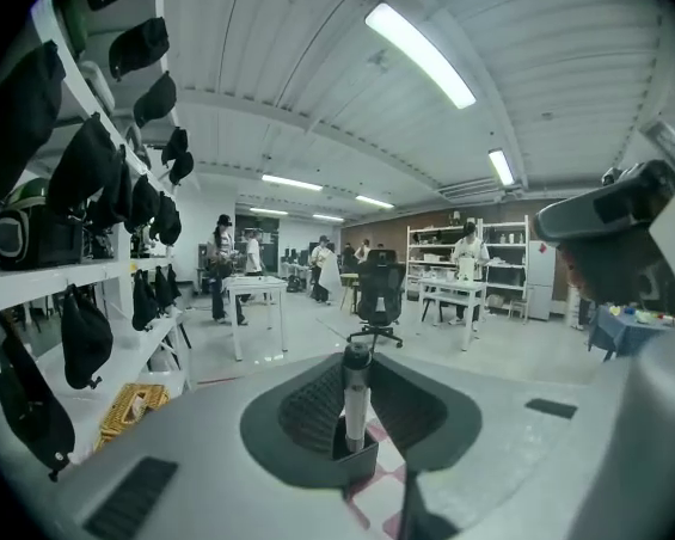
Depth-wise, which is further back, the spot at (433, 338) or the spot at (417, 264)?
the spot at (417, 264)
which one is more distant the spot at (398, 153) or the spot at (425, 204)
the spot at (425, 204)
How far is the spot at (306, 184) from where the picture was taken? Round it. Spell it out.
three hundred thirty-six centimetres
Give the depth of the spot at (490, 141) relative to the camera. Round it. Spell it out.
one hundred seventy-six centimetres
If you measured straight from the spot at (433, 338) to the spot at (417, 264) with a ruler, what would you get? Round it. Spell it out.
two hundred eighty-eight centimetres
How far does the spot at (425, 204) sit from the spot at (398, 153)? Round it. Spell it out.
two hundred fifty-one centimetres
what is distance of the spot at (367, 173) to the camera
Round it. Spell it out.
three hundred fifty-three centimetres
